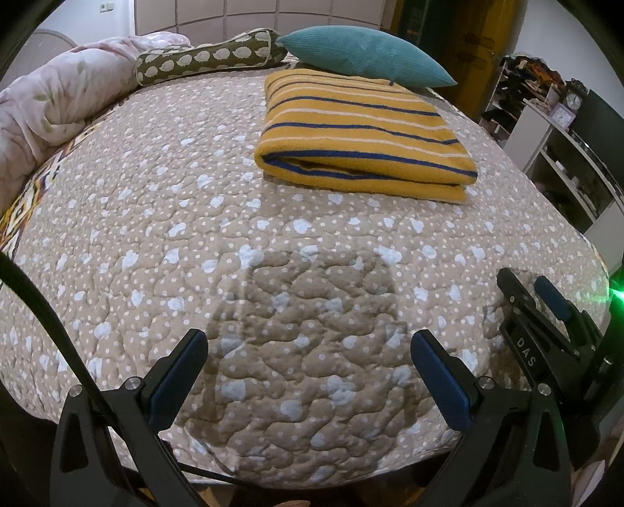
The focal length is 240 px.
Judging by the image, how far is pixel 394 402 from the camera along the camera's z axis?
0.379 ft

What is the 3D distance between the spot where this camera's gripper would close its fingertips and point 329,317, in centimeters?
1.5

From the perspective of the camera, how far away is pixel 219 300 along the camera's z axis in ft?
0.455

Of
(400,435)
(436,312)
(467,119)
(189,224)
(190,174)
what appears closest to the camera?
(400,435)

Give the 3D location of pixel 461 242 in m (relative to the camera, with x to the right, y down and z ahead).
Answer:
(0.132, -0.017, 0.180)

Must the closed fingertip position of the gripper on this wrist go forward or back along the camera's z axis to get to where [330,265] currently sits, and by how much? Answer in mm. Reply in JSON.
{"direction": "forward", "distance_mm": 30}

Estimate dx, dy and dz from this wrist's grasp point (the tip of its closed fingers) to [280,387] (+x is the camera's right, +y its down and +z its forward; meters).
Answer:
(-0.016, 0.033, -0.014)

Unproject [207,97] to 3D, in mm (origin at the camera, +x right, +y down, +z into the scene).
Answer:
(-189, -300, 334)

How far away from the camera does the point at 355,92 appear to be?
0.191 m

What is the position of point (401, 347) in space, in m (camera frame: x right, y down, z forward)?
(0.056, 0.053, 0.133)

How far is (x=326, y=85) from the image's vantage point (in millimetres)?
194

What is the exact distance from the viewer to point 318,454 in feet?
0.322

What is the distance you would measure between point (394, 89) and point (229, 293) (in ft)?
0.900

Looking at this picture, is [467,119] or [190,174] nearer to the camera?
[190,174]

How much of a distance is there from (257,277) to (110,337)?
0.113 meters

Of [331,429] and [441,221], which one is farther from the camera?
[441,221]

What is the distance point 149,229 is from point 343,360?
0.575 ft

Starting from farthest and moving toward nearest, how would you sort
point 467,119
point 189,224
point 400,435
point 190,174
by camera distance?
point 467,119, point 190,174, point 189,224, point 400,435

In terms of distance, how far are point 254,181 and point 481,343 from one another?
0.228 m

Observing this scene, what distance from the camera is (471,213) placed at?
198mm

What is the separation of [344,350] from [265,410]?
0.185 ft

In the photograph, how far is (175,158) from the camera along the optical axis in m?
0.221

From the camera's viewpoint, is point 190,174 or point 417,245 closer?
point 417,245

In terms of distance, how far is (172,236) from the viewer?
0.162 meters

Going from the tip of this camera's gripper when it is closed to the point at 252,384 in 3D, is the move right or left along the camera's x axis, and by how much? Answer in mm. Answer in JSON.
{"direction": "left", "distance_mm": 31}

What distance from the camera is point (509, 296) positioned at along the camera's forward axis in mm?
140

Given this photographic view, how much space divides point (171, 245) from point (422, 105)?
27.4 centimetres
